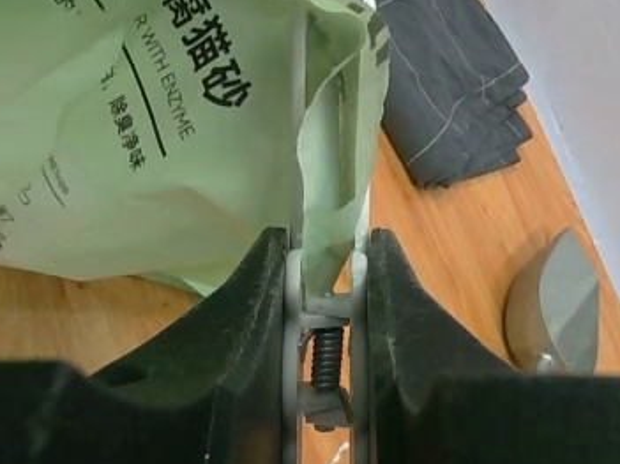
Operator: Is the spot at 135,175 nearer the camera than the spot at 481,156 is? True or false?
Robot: True
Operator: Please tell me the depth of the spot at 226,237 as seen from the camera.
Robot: Around 16.9 cm
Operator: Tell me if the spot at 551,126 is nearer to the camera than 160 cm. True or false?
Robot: True
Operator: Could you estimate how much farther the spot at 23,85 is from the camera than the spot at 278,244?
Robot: Around 2.4 cm
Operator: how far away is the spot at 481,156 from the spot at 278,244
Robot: Around 40.6 cm
